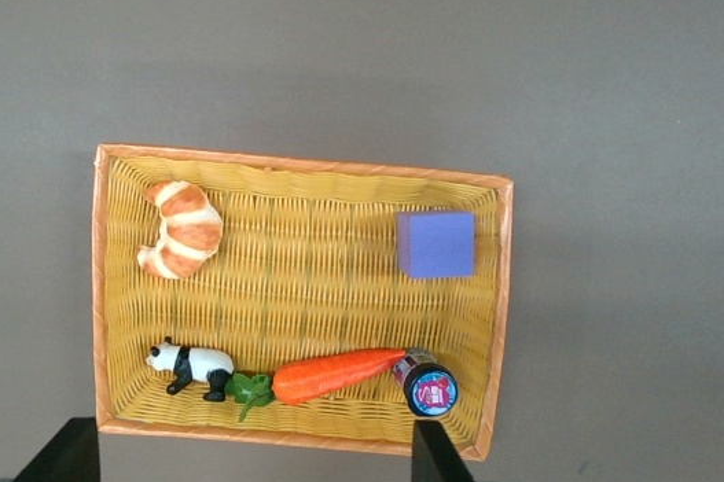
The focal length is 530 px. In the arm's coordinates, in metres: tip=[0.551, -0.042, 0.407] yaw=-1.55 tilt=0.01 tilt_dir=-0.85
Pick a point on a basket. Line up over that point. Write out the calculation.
Basket: at (304, 282)
Where the gripper would land: (278, 276)
Gap right in the image: about 0.028 m
Gap up in the image: about -0.007 m
Image right, in the arm's axes = (cos(yaw), sin(yaw)) = (cos(-1.55), sin(-1.55)) = (0.021, -1.000)
Image up, in the arm's axes = (-sin(yaw), cos(yaw)) = (1.000, 0.021)
Move = gap right * image right + gap up * image up = 0.028 * (0.021, -1.000) + (-0.007) * (1.000, 0.021) = (-0.006, -0.028) m
New position = tip + move = (0.551, -0.042) + (-0.006, -0.028) = (0.545, -0.070) m
Distance to move = sqrt((-0.006)^2 + (-0.028)^2) = 0.029 m
Lined up before the move (within 0.02 m)? 0.029 >= 0.02, so no
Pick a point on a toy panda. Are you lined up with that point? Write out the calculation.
Toy panda: at (194, 364)
Where the gripper would land: (278, 276)
Gap right in the image: about -0.088 m
Gap up in the image: about -0.087 m
Image right, in the arm's axes = (cos(yaw), sin(yaw)) = (cos(-1.55), sin(-1.55)) = (0.021, -1.000)
Image up, in the arm's axes = (-sin(yaw), cos(yaw)) = (1.000, 0.021)
Move = gap right * image right + gap up * image up = -0.088 * (0.021, -1.000) + (-0.087) * (1.000, 0.021) = (-0.089, 0.086) m
New position = tip + move = (0.551, -0.042) + (-0.089, 0.086) = (0.462, 0.044) m
Distance to move = sqrt((-0.089)^2 + 0.086^2) = 0.124 m
Lined up (within 0.02 m)? 0.124 >= 0.02, so no
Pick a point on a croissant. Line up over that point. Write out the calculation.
Croissant: at (191, 230)
Where the gripper would land: (278, 276)
Gap right in the image: about -0.081 m
Gap up in the image: about 0.053 m
Image right, in the arm's axes = (cos(yaw), sin(yaw)) = (cos(-1.55), sin(-1.55)) = (0.021, -1.000)
Image up, in the arm's axes = (-sin(yaw), cos(yaw)) = (1.000, 0.021)
Move = gap right * image right + gap up * image up = -0.081 * (0.021, -1.000) + 0.053 * (1.000, 0.021) = (0.051, 0.082) m
New position = tip + move = (0.551, -0.042) + (0.051, 0.082) = (0.602, 0.040) m
Distance to move = sqrt(0.051^2 + 0.082^2) = 0.097 m
Lined up before the move (within 0.02 m)? 0.097 >= 0.02, so no
